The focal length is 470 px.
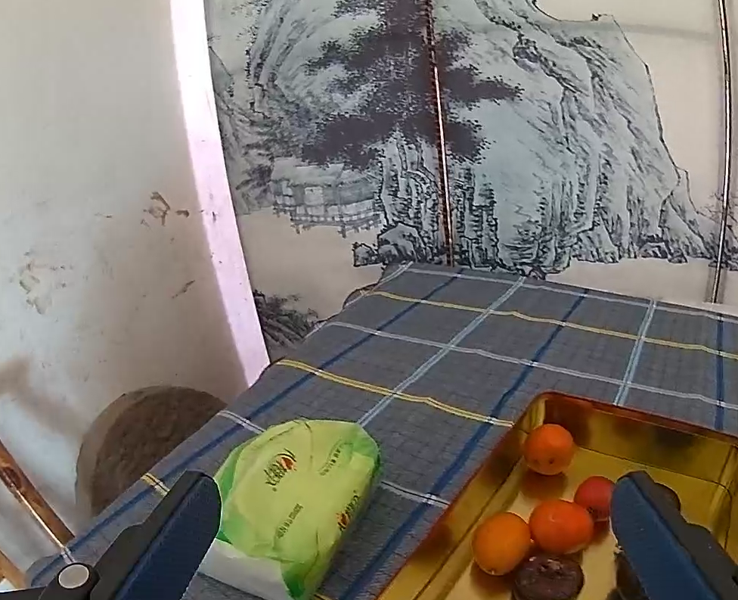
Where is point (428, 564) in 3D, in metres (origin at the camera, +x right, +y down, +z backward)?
(0.032, 0.153, -0.239)

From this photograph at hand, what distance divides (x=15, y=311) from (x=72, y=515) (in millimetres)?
434

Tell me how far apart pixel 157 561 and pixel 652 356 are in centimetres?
51.9

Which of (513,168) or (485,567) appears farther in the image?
(513,168)

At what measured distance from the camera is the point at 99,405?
2.757 feet

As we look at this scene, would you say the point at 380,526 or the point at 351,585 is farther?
the point at 380,526

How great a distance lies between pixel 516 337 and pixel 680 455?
27.1cm

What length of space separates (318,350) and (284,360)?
4.3 centimetres

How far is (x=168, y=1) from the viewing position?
33.06 inches

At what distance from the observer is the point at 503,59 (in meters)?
0.67

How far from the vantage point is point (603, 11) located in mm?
570

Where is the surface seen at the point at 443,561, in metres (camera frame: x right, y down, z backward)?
(0.044, 0.164, -0.258)

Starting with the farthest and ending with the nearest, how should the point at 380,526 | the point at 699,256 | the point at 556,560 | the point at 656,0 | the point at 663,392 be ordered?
the point at 699,256, the point at 656,0, the point at 663,392, the point at 380,526, the point at 556,560

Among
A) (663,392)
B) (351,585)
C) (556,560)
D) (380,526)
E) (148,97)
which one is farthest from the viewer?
(148,97)

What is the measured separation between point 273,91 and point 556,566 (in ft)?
2.99

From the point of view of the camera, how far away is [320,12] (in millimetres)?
754

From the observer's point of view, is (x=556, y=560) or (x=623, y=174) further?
(x=623, y=174)

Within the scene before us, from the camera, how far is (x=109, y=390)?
0.86 metres

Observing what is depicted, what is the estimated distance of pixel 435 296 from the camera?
2.222 feet

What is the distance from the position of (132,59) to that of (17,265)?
0.48 m

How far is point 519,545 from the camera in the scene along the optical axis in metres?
0.24

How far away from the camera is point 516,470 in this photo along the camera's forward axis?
0.33 metres

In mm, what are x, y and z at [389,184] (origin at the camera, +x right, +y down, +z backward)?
(35, -213, -846)
